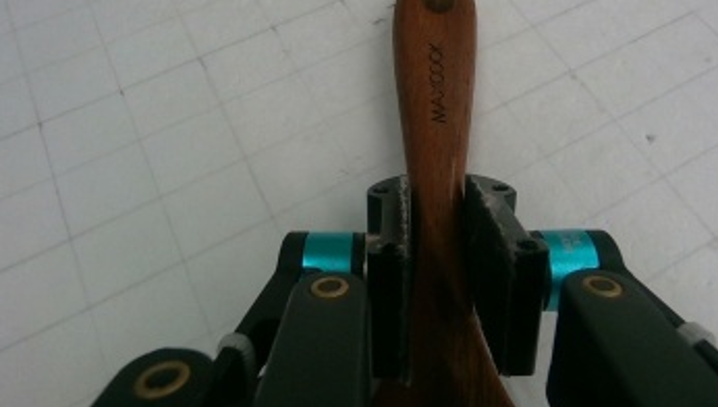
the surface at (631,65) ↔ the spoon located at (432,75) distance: 70 millimetres
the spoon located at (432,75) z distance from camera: 100 millimetres
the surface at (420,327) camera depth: 84 millimetres
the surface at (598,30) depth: 132 millimetres
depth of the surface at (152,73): 138 millimetres
